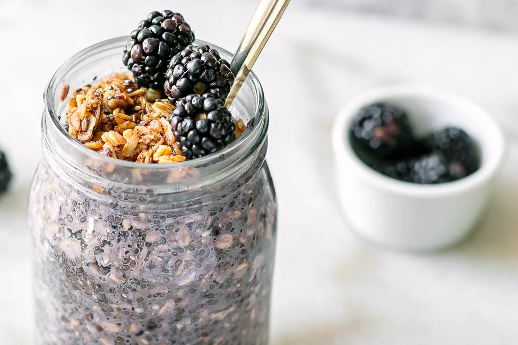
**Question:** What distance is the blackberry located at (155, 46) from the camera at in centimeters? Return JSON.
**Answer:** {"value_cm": 39.2}

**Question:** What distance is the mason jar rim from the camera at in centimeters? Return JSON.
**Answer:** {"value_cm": 37.6}

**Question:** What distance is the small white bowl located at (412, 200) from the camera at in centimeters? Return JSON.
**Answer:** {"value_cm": 51.8}

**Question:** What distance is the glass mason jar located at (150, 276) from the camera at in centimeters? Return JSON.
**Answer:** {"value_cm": 39.7}

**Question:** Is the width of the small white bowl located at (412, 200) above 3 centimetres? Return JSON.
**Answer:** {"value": true}

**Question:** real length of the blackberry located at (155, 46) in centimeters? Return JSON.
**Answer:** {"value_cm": 2.5}

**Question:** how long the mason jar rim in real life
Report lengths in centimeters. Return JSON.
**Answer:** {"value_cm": 6.9}

